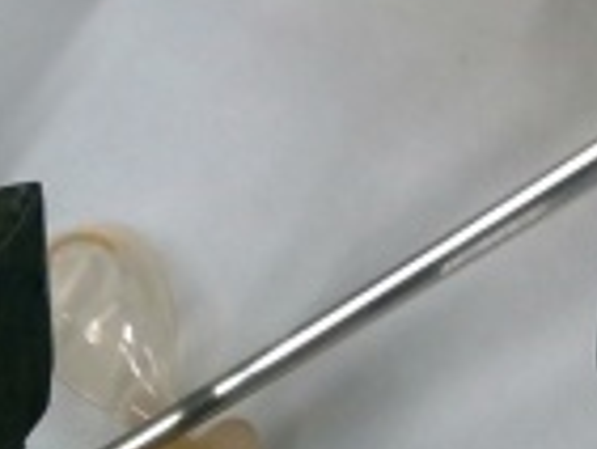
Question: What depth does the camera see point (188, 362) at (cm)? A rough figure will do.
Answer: 17

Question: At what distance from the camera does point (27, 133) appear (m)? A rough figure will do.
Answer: 0.19

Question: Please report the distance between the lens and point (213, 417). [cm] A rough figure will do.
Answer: 16

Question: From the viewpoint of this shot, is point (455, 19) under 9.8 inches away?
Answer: yes

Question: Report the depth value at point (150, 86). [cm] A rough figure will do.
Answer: 19

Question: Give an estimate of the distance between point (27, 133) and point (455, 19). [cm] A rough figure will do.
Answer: 9

